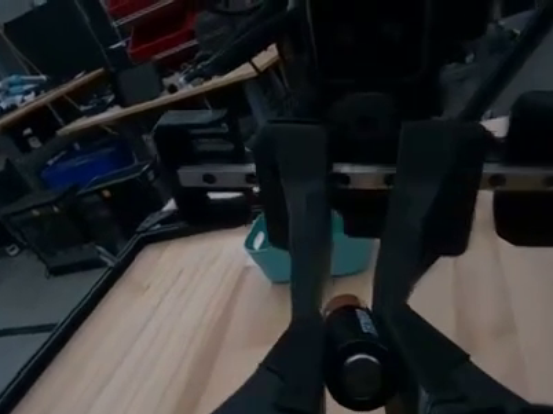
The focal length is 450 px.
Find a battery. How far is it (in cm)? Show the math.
Pixel: (351, 352)
Endpoints: (325, 352), (397, 355)
Span in the image = sqrt((397 - 325)^2 + (355 - 352)^2) = 72 px
Real span ≈ 1.3 cm
Distance = focal length * real span / span in the image = 450 * 1.3 / 72 = 8.1 cm
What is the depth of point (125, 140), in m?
3.319
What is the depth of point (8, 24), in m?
3.881
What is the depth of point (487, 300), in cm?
41.6
